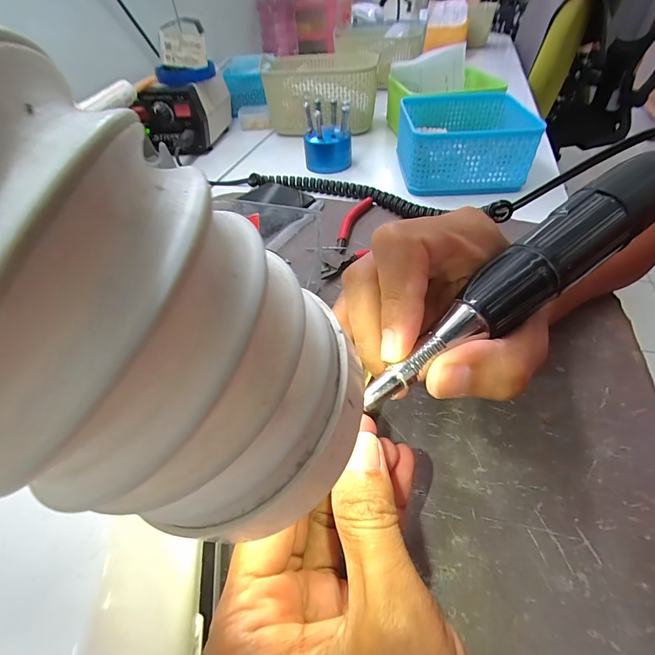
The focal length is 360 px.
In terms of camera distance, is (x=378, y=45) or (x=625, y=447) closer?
(x=625, y=447)

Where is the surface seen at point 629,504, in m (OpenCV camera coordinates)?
(0.142, 0.083, 0.168)

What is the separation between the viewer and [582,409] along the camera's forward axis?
20.3 centimetres

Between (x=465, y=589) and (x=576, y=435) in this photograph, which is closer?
(x=465, y=589)

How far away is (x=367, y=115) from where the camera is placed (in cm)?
52.1

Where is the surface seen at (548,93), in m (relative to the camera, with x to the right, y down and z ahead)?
(0.487, -0.517, 0.791)

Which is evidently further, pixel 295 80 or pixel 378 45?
pixel 378 45

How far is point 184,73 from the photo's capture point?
0.479 metres

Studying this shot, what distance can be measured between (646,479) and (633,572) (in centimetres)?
4.7

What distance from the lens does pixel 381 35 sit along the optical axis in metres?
0.636

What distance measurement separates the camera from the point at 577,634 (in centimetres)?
13.8

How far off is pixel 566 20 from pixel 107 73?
0.812 meters

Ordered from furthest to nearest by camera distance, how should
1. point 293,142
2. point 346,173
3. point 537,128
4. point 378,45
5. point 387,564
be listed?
point 378,45, point 293,142, point 346,173, point 537,128, point 387,564

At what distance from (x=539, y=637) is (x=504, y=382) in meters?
0.104

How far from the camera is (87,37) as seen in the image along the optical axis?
510 millimetres

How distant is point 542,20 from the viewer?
1.003 metres

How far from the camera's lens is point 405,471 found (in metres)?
0.143

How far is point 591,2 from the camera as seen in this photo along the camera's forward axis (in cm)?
68.5

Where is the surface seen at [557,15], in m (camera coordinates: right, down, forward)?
(0.422, -0.572, 0.657)

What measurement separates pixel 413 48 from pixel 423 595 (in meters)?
0.846

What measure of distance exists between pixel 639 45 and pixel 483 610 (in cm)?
199.2

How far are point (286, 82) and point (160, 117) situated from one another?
6.97 inches

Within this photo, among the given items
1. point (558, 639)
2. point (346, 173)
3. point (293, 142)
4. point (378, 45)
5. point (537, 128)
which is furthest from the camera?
point (378, 45)
